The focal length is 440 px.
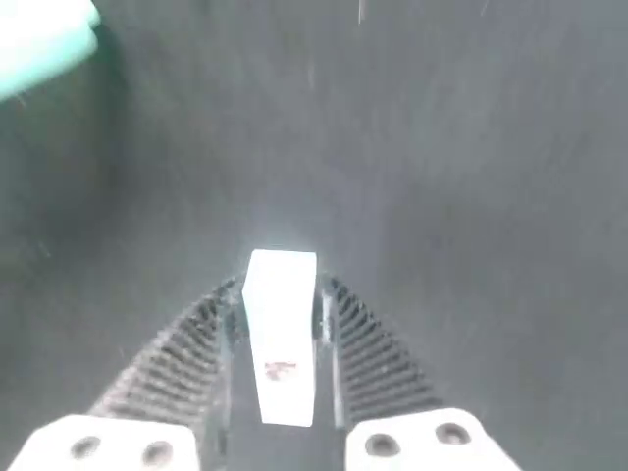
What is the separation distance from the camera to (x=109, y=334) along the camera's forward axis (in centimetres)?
23.2

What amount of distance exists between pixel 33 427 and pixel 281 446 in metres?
0.132

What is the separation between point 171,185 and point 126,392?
152 mm

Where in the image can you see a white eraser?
(281, 339)

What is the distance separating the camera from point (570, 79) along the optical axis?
0.240 meters

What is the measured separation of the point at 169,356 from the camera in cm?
9.7

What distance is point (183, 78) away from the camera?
21.9 cm

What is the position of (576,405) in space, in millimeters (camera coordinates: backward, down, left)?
(-268, 106, -162)

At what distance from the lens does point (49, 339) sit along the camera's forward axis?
9.00 inches

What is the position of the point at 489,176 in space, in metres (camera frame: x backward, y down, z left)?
(-0.243, -0.029, -0.099)

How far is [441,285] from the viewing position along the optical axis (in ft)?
0.819

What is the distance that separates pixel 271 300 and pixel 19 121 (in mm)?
172

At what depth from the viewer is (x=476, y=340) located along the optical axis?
25.6cm

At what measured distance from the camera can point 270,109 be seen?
8.90 inches

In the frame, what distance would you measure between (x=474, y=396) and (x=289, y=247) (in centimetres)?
14.0
